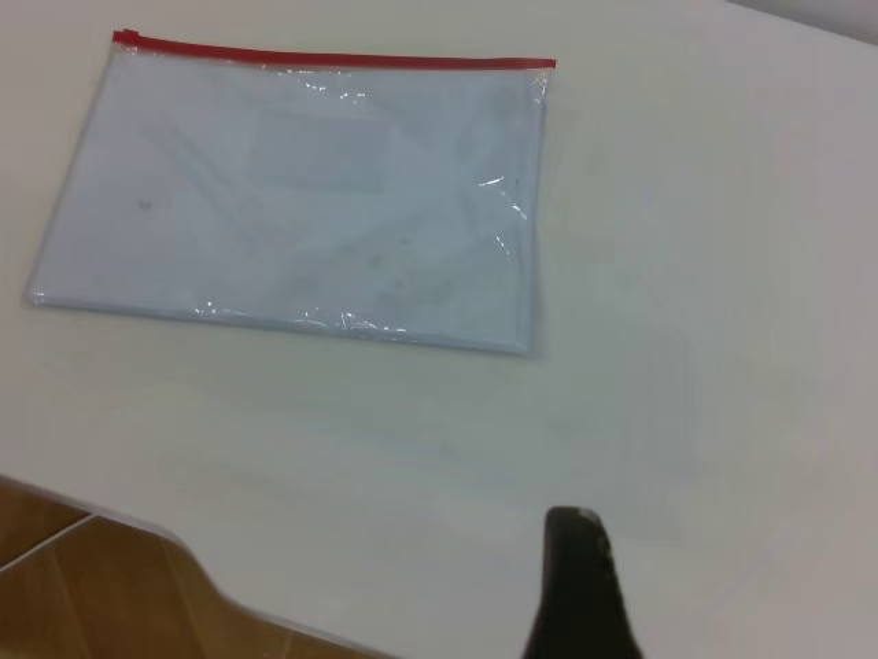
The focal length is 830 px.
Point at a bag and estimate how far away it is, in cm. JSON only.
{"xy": [284, 191], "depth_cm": 56.4}
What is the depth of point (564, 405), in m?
0.506
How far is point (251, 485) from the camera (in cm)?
46.8
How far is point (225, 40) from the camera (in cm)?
62.6
